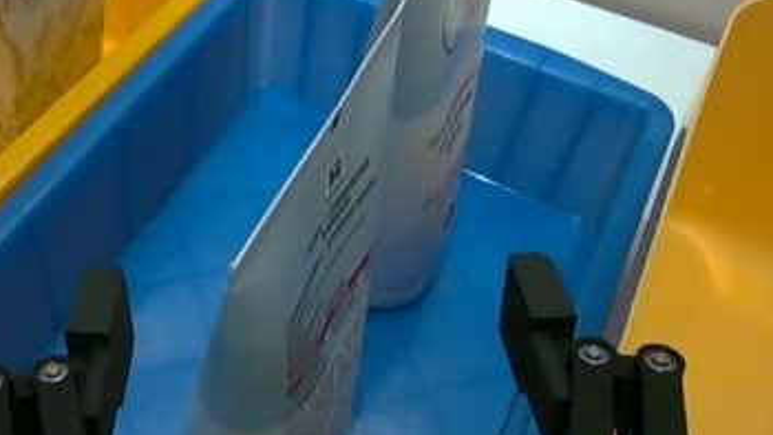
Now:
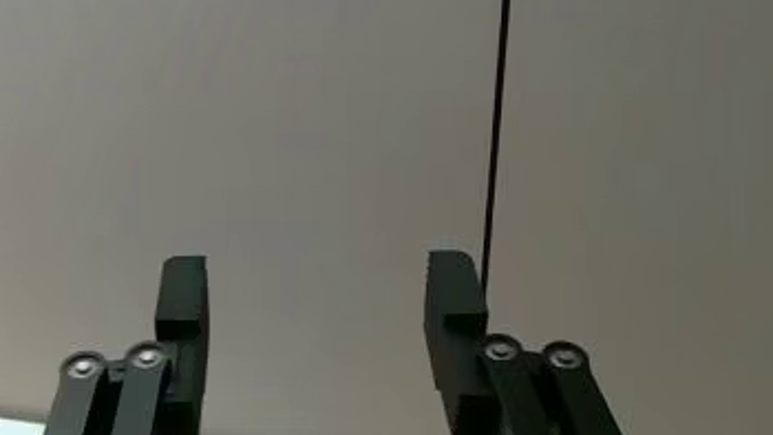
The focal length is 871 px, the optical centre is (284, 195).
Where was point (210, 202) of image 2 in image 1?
out of view
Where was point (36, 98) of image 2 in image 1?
out of view
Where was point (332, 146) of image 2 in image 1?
out of view
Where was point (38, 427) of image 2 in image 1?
out of view
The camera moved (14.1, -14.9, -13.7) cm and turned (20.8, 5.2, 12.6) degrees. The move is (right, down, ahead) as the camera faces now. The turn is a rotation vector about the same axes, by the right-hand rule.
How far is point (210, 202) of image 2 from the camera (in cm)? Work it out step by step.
In image 1: out of view, so can't triangulate
Depth by eye ~ 55.2 cm
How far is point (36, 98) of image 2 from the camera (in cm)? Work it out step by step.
In image 1: out of view, so can't triangulate
Depth by eye ~ 53.8 cm
